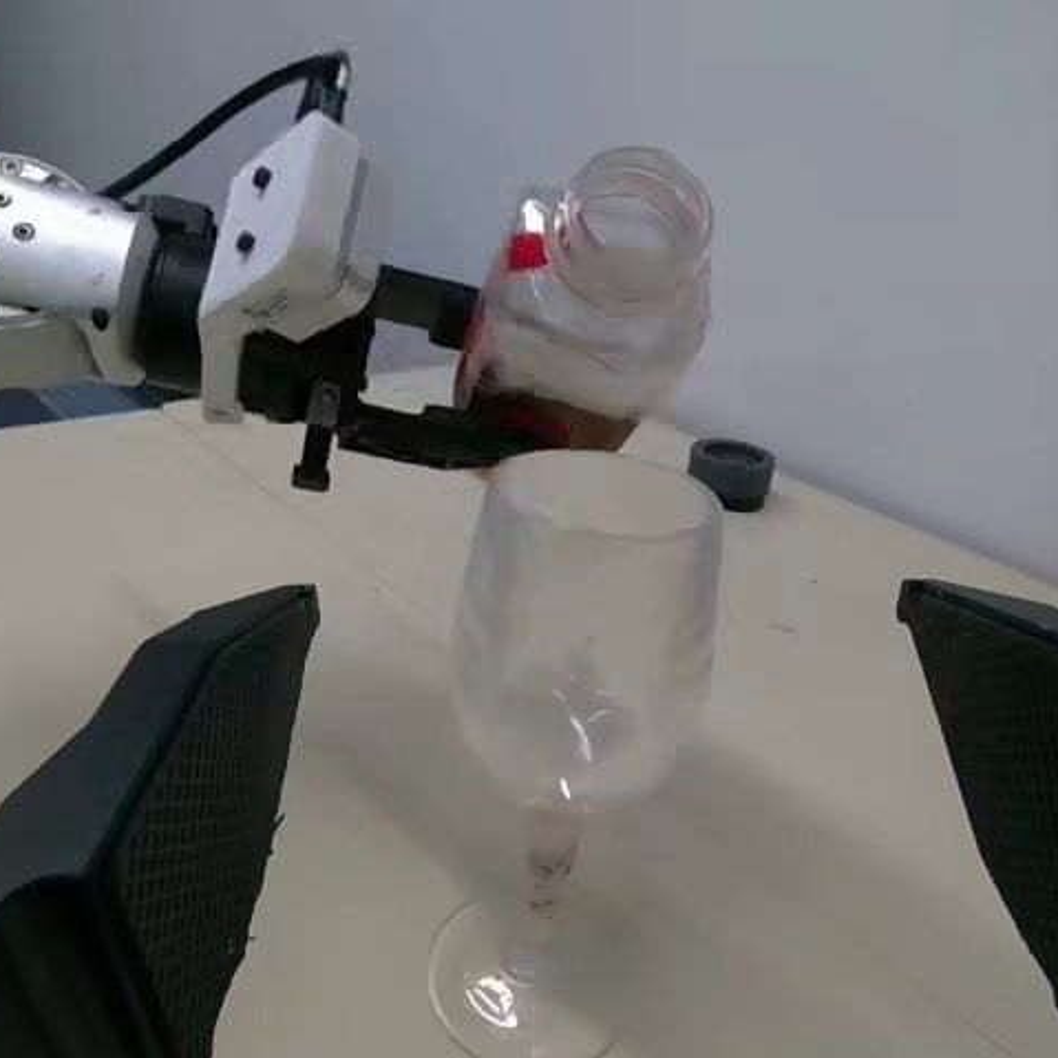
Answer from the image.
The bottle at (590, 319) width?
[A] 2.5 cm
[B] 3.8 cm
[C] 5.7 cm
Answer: C
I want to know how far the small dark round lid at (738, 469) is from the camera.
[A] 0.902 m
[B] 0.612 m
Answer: B
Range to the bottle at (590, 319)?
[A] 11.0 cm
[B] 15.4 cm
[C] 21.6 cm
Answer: C
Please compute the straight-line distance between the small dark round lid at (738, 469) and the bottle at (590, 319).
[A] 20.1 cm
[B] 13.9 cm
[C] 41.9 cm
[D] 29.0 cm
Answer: C
